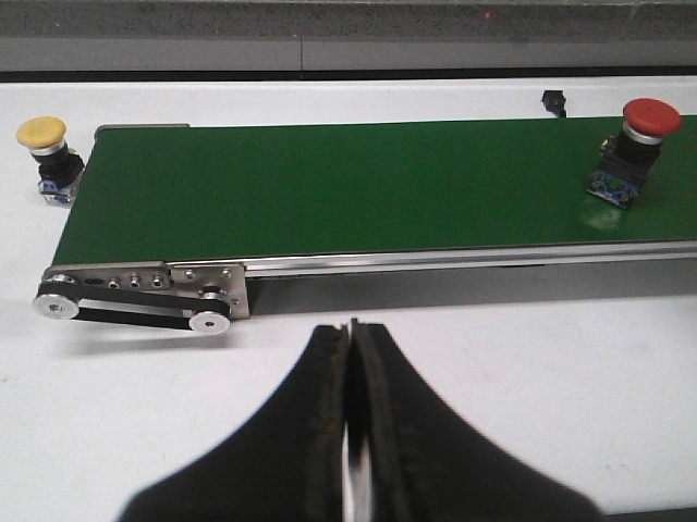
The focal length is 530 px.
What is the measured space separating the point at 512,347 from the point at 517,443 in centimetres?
7.4

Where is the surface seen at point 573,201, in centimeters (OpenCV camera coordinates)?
(17.5, -2.7, 41.9)

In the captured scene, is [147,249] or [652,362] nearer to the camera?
[147,249]

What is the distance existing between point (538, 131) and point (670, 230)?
0.448 feet

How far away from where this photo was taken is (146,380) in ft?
1.25

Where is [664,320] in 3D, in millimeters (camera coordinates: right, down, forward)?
(254, 67, 434)

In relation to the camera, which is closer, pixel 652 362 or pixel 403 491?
pixel 403 491

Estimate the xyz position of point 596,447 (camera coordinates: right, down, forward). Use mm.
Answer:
(167, 142, 364)

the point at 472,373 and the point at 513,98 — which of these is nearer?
the point at 472,373

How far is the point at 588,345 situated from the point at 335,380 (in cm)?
37.8

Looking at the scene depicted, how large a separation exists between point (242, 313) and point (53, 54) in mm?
408

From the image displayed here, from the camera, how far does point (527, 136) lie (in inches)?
18.58

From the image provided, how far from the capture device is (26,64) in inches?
24.09

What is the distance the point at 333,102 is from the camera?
2.017 ft

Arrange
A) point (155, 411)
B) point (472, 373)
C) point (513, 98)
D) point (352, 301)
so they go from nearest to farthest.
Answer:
point (155, 411) → point (472, 373) → point (352, 301) → point (513, 98)

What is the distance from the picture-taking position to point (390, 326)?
1.387 feet

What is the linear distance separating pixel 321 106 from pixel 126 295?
0.34 metres

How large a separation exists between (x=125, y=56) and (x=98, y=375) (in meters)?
0.39

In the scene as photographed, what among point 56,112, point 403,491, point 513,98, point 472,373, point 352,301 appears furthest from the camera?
point 513,98

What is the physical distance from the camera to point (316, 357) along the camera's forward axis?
104 millimetres

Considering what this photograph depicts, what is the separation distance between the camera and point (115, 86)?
2.027ft

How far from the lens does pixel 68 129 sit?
563 millimetres

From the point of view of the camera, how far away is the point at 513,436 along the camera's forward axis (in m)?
0.37
